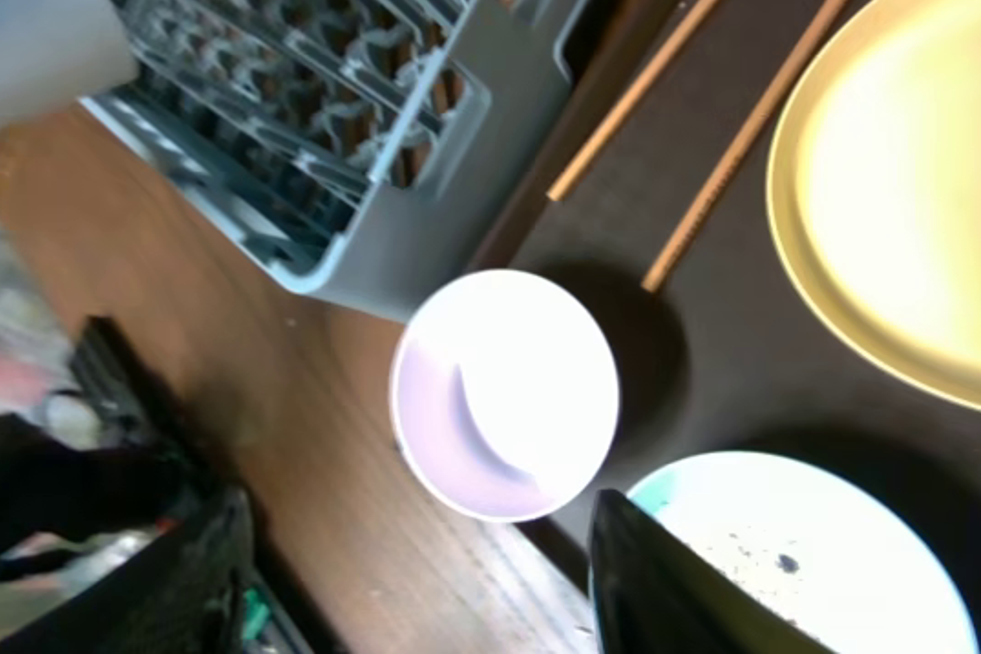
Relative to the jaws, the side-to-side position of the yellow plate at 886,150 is 19.4 centimetres to the right.
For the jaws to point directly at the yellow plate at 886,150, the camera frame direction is up.
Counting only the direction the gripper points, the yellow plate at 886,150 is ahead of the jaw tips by 18.0 centimetres.
